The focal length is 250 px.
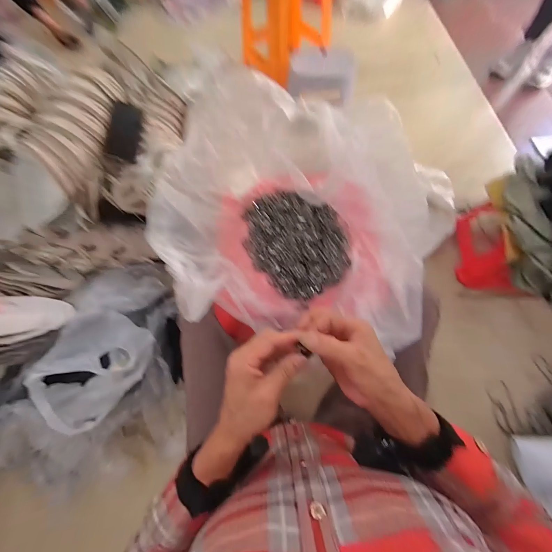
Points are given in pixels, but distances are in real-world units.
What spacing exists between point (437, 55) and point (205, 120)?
1657mm

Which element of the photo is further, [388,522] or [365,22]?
[365,22]

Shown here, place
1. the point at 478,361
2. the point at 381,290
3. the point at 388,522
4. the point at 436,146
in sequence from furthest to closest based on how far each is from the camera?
the point at 436,146 → the point at 478,361 → the point at 381,290 → the point at 388,522

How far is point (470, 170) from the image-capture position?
116.0 centimetres

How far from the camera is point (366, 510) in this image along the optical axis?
19.4 cm

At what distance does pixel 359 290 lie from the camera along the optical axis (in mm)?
366

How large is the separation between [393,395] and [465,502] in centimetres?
13.2

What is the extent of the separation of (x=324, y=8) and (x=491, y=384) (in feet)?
5.566

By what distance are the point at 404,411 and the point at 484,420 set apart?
2.738ft

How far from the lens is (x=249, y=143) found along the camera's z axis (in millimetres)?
442

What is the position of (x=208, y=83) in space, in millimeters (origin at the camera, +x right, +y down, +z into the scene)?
(-336, -961, 1223)

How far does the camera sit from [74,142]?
571 millimetres

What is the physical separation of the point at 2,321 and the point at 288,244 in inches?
31.73

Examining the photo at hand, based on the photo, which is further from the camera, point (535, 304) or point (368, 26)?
point (368, 26)

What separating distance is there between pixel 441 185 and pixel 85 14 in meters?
2.516

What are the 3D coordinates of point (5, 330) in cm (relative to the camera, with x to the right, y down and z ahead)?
(-72.9, 14.7, 66.1)

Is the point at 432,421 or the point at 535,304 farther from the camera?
the point at 535,304

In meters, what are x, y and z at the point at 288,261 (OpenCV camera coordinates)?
(0.021, -0.025, 0.416)

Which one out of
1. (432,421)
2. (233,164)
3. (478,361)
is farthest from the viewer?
(478,361)

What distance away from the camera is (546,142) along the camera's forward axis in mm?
1092

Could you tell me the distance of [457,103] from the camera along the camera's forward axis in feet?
3.744

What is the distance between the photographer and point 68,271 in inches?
30.79

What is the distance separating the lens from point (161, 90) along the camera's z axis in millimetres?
681
